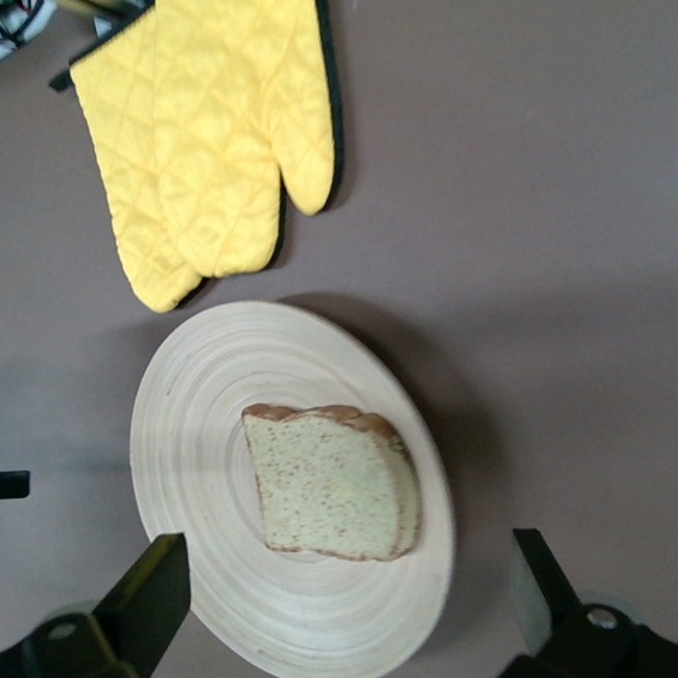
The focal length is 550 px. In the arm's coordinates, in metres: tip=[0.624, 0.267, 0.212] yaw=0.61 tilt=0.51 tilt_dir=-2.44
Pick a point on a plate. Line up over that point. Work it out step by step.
Plate: at (305, 615)
Going straight down, the gripper lands at: (528, 385)
Offset right in the image ≈ -0.172 m
Offset up in the image ≈ -0.208 m
Image right, in the arm's axes = (cos(yaw), sin(yaw)) = (cos(0.61), sin(0.61)) = (0.820, 0.573)
Image up, in the arm's axes = (-sin(yaw), cos(yaw)) = (-0.573, 0.820)
Move = offset right · image right + offset up · image up = -0.172 · (0.820, 0.573) + (-0.208) · (-0.573, 0.820) = (-0.022, -0.269) m
Goal = tip + move = (0.624, 0.267) + (-0.022, -0.269) = (0.602, -0.002) m
Length of the move = √((-0.022)² + (-0.269)²) = 0.270 m
Lined up before moving (within 0.02 m)? 0.270 ≥ 0.02, so no
